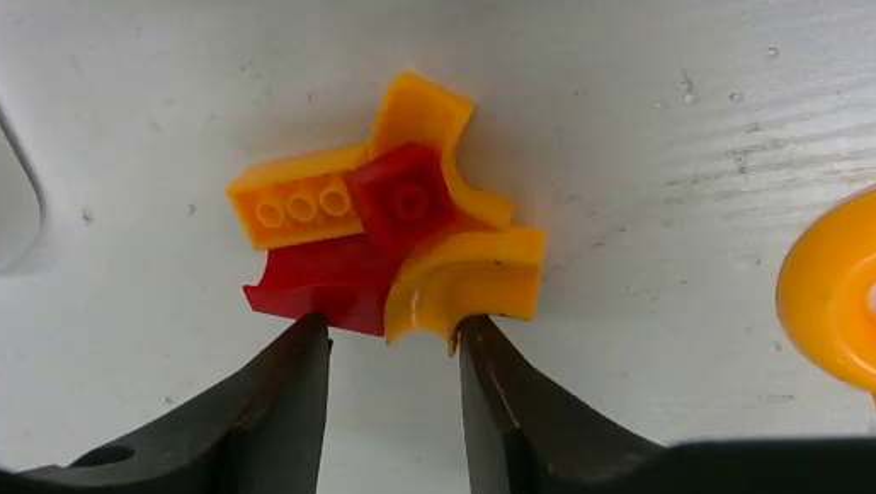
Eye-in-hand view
Straight-line distance from the fingertips of the gripper to the curved orange lego near [477, 273]: greater than 0.01 metres? Write 1 for yes and 0 for no. Answer: 1
Is the offset between the glossy red lego near [405, 206] and the gripper's pointing line at most 0.02 metres? Write 1 for yes and 0 for no. Answer: 0
